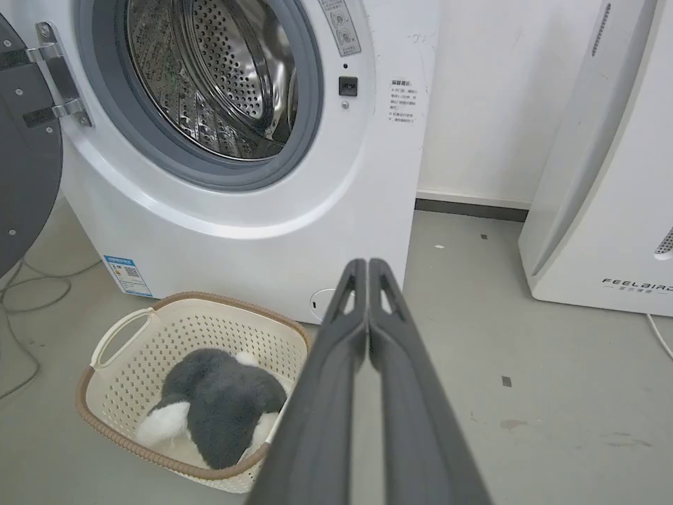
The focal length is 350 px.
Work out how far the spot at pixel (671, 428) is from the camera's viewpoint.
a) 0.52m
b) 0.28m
a
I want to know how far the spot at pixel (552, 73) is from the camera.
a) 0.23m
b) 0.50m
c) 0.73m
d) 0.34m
c
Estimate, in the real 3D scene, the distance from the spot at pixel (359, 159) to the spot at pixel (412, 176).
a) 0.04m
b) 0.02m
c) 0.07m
c
